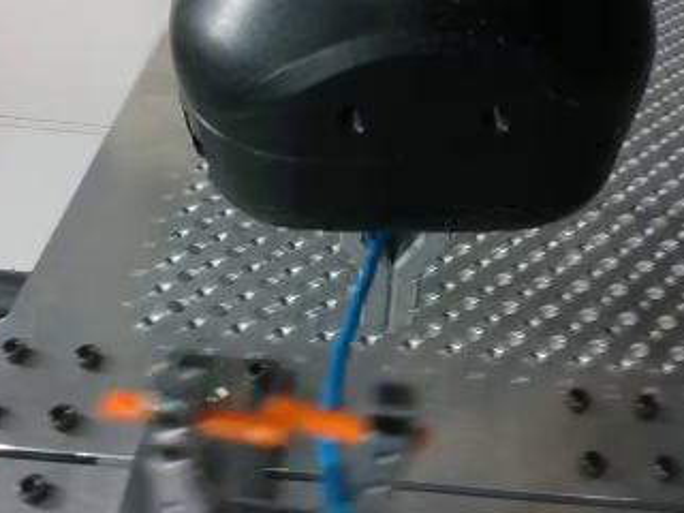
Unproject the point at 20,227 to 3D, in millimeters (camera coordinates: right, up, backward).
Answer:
(-643, 57, -1302)

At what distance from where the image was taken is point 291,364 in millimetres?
286

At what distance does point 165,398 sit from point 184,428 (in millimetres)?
17

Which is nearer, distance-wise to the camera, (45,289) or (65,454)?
(65,454)

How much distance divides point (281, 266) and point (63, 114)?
1382 millimetres

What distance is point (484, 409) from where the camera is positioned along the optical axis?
0.280 meters

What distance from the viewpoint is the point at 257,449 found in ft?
0.820

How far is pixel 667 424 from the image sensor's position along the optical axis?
0.284m

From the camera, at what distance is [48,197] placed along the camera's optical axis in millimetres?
1374

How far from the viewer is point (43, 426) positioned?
251mm

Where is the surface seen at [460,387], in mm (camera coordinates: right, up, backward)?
(53, -58, -287)

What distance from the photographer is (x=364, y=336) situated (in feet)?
0.992

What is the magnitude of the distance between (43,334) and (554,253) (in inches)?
10.31

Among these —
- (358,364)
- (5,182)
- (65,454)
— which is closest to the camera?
(65,454)

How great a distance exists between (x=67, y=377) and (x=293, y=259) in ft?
0.398

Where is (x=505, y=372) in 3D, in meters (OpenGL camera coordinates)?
(0.075, -0.053, -0.296)

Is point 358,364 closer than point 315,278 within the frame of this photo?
Yes

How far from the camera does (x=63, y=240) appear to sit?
32.8 centimetres

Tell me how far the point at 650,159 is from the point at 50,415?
0.390 metres

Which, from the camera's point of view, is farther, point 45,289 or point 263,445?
point 45,289

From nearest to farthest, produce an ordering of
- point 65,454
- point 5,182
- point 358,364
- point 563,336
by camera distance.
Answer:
point 65,454 < point 358,364 < point 563,336 < point 5,182

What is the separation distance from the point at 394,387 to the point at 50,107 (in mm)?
1465

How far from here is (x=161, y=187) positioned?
367 millimetres
